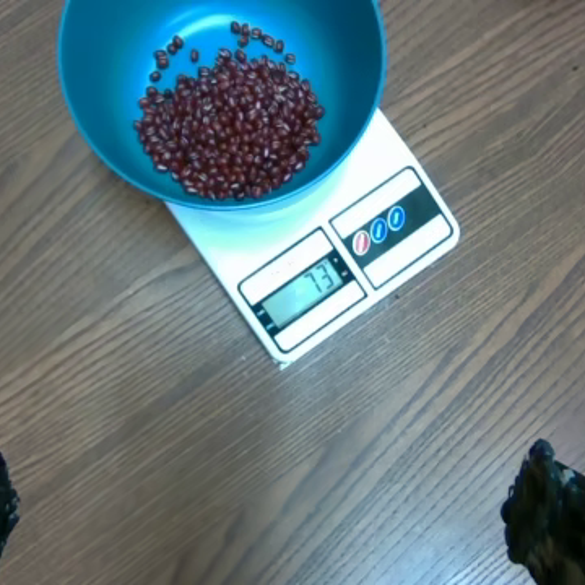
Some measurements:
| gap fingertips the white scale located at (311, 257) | 257 mm |
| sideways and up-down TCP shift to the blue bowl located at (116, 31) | 91 mm to the left / 75 mm up |
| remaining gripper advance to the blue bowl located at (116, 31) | 270 mm |
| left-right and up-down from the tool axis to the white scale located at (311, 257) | 25 mm to the right / 58 mm down |
